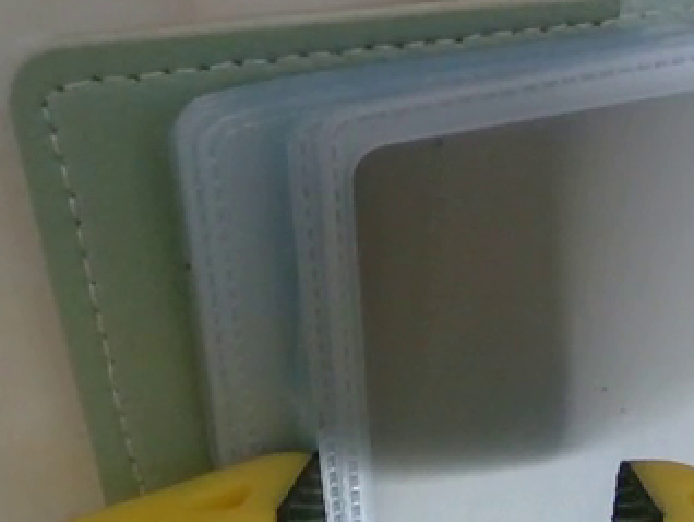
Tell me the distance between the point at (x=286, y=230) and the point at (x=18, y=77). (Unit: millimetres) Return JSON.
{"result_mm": 27}
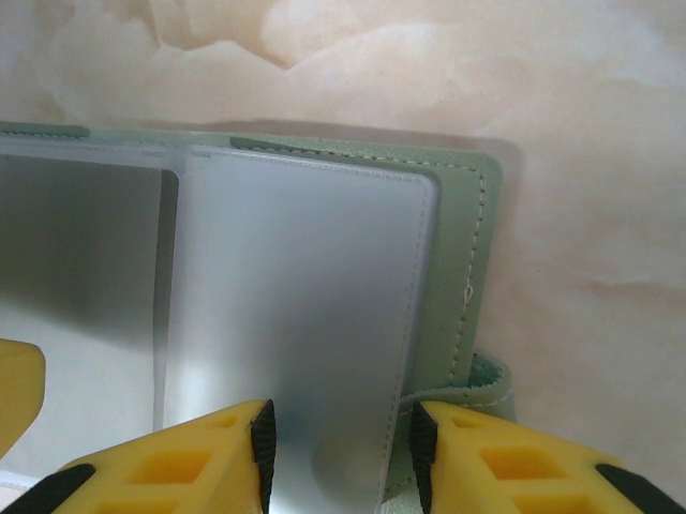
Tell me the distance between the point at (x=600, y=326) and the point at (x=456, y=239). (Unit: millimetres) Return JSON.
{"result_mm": 35}
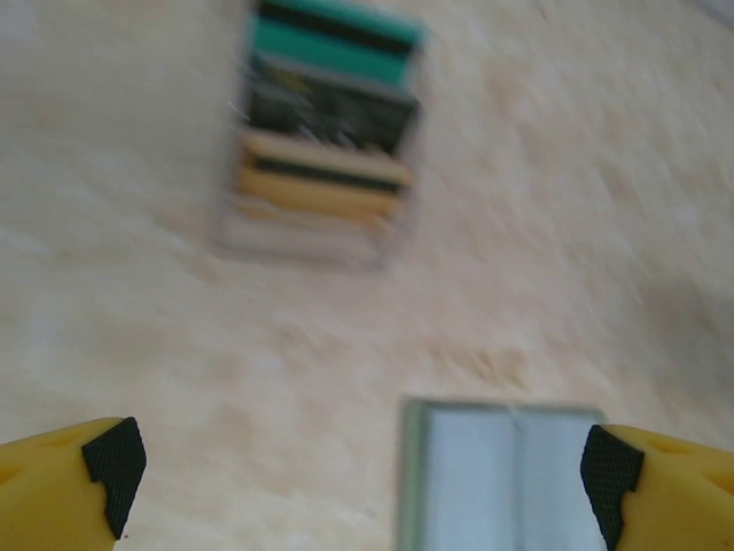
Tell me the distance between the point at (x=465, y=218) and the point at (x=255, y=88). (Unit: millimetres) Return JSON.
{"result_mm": 168}
